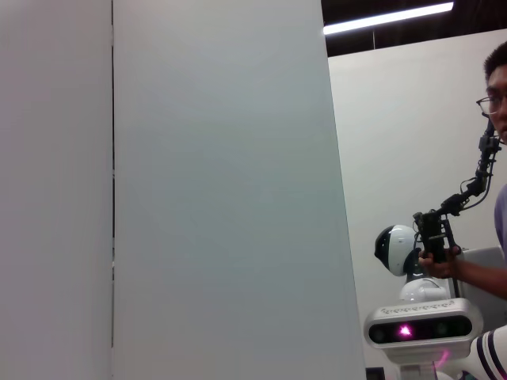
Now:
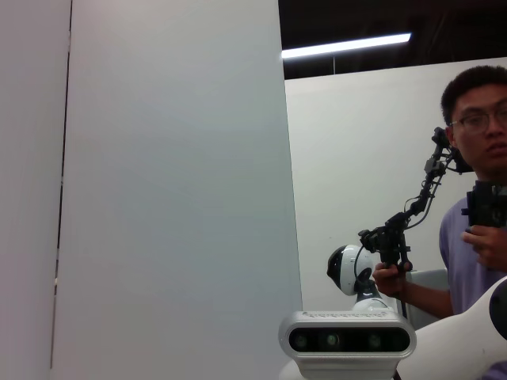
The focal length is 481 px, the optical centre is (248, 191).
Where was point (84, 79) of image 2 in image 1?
[128, 72]
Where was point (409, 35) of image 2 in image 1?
[451, 3]
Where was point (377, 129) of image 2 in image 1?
[422, 104]
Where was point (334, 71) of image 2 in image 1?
[374, 46]
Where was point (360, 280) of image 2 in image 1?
[409, 261]
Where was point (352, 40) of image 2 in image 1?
[392, 12]
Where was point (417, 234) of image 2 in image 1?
[467, 211]
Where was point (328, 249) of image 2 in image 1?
[374, 229]
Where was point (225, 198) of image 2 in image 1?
[272, 183]
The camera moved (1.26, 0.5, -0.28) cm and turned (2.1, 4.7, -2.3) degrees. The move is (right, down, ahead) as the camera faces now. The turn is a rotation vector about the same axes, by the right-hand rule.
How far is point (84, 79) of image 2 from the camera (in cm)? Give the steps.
Match in image 1: (128, 72)
Lens distortion: small
Without the rotation = (128, 72) rotated by (-2.1, -4.7, 2.3) degrees = (91, 82)
Shift in x = 91 - 84 = 7 px, too small to triangulate
Depth ~ 87.1 cm
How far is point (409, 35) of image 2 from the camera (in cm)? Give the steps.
Match in image 1: (451, 3)
Lens distortion: small
Without the rotation = (451, 3) rotated by (-2.1, -4.7, 2.3) degrees = (410, 36)
Shift in x = 410 - 409 = 1 px, too small to triangulate
Depth ~ 359.9 cm
